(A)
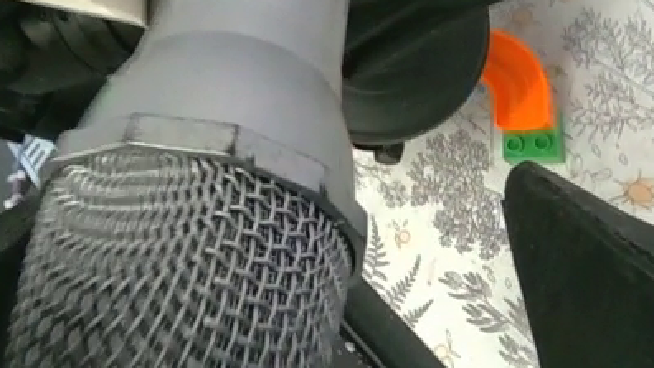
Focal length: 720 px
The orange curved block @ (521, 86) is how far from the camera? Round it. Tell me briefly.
42 cm or so.
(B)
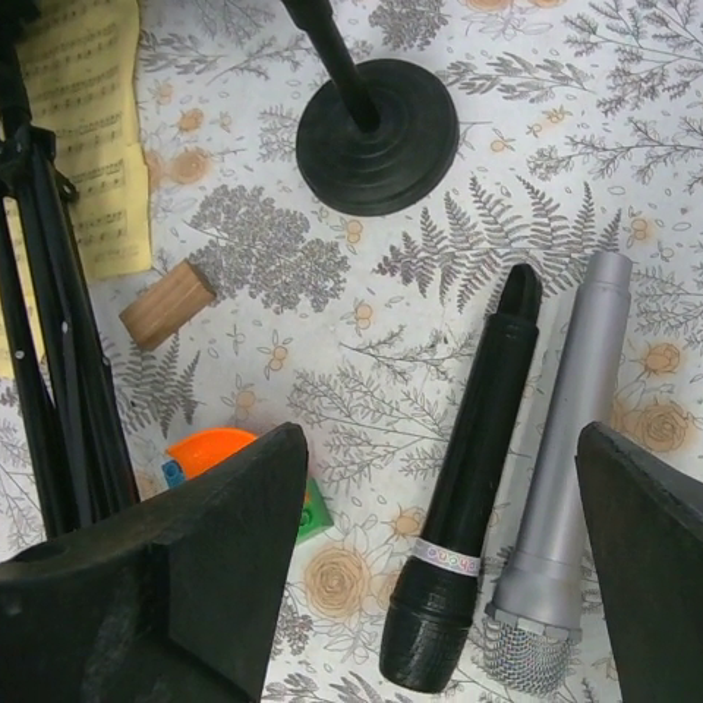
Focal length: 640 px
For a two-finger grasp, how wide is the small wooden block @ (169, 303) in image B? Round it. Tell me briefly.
Best guess: 3 cm.
